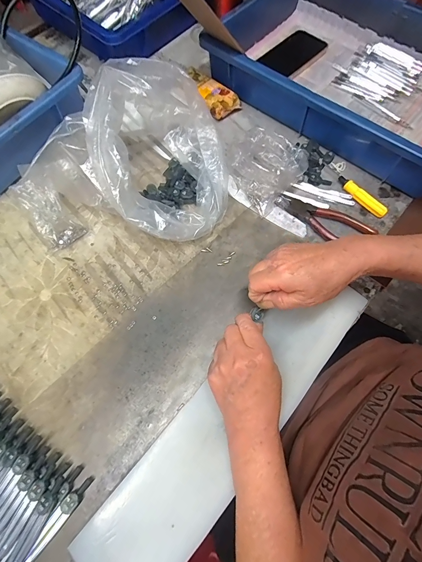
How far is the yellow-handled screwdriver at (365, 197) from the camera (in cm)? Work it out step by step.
Edge pixels: (338, 178), (385, 215)
Actual span across the line of sight ~ 8.7 cm
Span in pixels = sqrt((385 - 338)**2 + (215 - 178)**2) = 60 px
Focal length ~ 290 px
Depth = focal length * actual span / span in pixels = 290 * 8.7 / 60 = 42.0 cm
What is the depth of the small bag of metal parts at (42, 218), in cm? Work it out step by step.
Edge pixels: (19, 179), (71, 244)
Actual span across the line of sight ~ 11.4 cm
Span in pixels = sqrt((71 - 19)**2 + (244 - 179)**2) = 83 px
Depth = focal length * actual span / span in pixels = 290 * 11.4 / 83 = 39.8 cm
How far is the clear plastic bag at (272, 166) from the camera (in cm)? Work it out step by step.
Edge pixels: (303, 149), (250, 206)
Actual span across the line of sight ~ 11.1 cm
Span in pixels = sqrt((303 - 250)**2 + (206 - 149)**2) = 78 px
Depth = focal length * actual span / span in pixels = 290 * 11.1 / 78 = 41.3 cm
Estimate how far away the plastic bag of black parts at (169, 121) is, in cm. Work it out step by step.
Edge pixels: (155, 58), (155, 236)
Actual span across the line of sight ~ 23.9 cm
Span in pixels = 236 - 58 = 178 px
Depth = focal length * actual span / span in pixels = 290 * 23.9 / 178 = 38.9 cm
